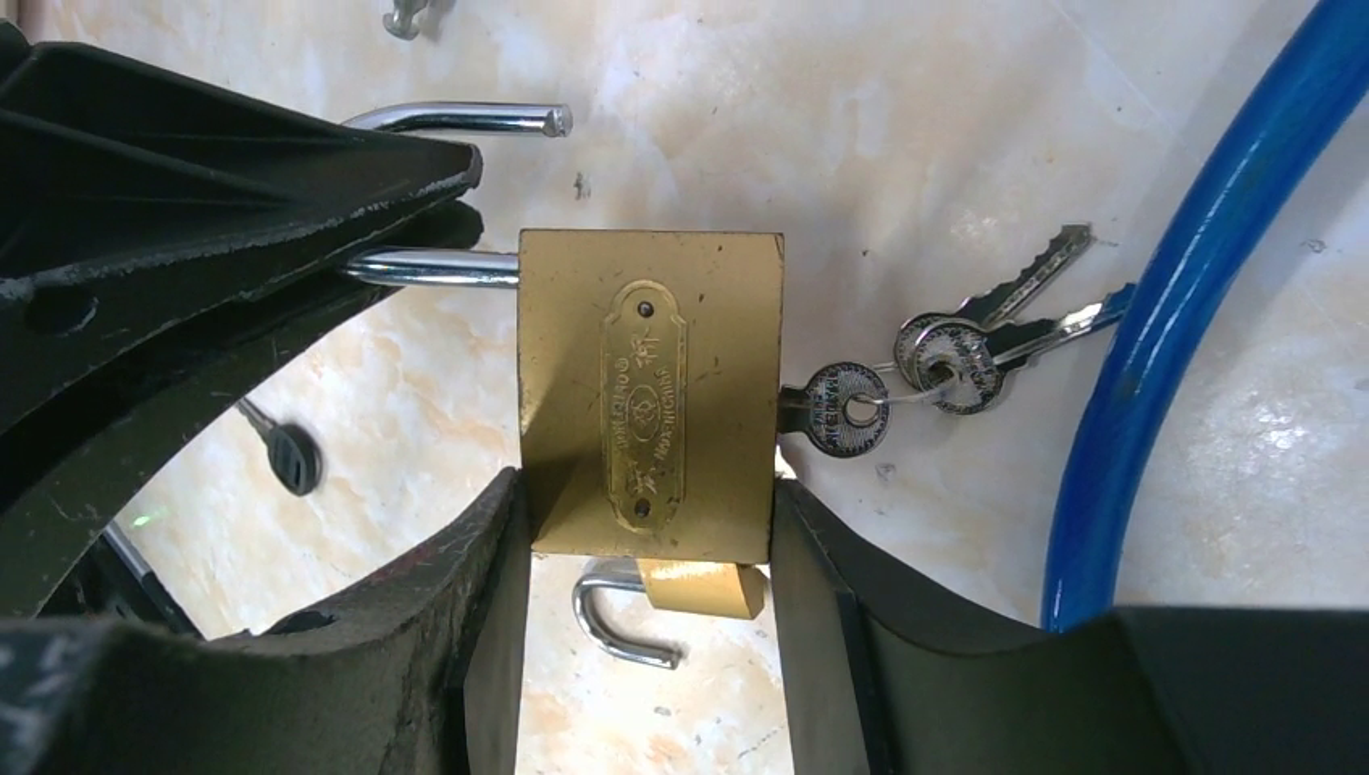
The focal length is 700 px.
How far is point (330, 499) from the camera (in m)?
0.277
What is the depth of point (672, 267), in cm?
12.8
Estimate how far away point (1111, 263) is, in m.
0.127
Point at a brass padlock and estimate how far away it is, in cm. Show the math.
Position in the image: (648, 305)
Opposite edges: (643, 557), (652, 232)
Size in the image = sqrt((652 - 643)^2 + (557 - 232)^2) = 325 px
Real size: about 6.3 cm
Distance from the camera = focal length * real size / size in the image = 700 * 6.3 / 325 = 13.6 cm
